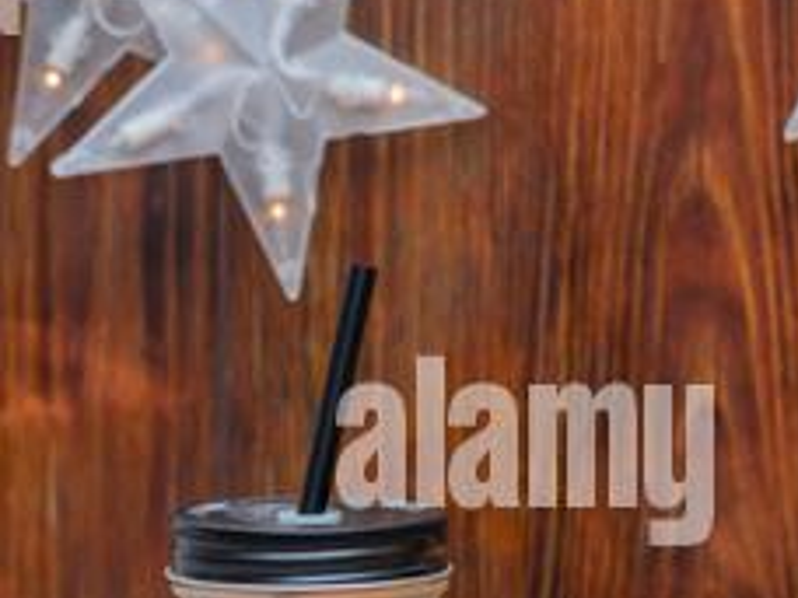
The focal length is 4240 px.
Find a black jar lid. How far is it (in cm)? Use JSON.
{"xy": [306, 543], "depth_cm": 111.5}
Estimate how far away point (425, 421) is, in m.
1.563
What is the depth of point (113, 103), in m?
1.563
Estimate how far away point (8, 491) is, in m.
1.591
